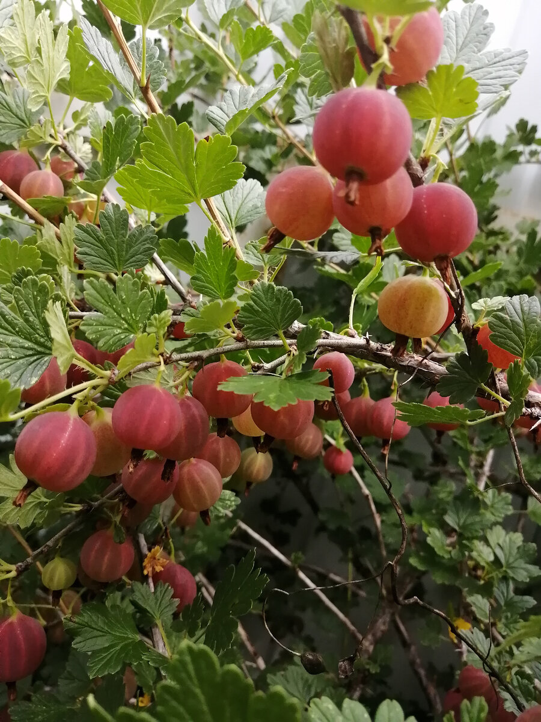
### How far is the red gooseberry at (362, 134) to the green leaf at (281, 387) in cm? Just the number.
6.0

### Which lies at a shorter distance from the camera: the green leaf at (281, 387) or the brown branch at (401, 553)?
green leaf

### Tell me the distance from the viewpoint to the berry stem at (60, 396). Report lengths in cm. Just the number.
13.4

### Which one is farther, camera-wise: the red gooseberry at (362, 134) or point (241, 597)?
point (241, 597)

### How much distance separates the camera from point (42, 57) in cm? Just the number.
18.4

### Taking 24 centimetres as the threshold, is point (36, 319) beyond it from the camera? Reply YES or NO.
NO

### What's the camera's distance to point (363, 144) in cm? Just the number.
9.6

